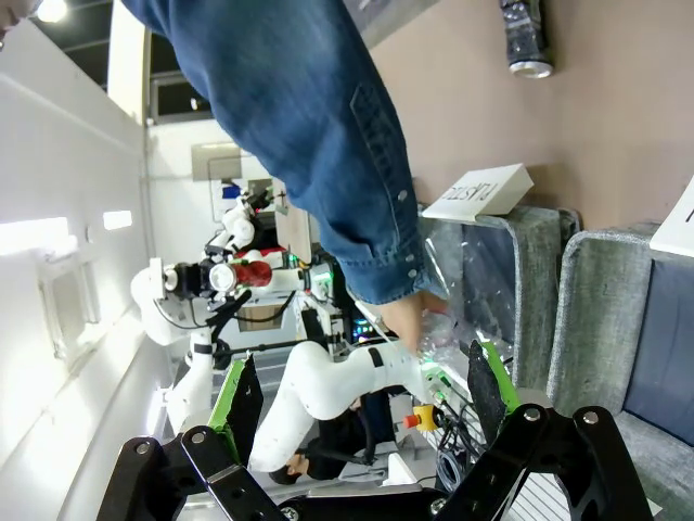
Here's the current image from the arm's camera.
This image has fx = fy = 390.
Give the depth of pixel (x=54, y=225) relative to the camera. 2.50 m
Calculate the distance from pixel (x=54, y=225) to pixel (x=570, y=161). 3.32 m
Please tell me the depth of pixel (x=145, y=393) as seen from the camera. 4.02 m
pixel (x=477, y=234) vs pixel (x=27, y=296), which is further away Pixel (x=27, y=296)
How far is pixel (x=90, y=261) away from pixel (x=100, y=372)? 1.03 m
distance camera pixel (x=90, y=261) 3.14 m
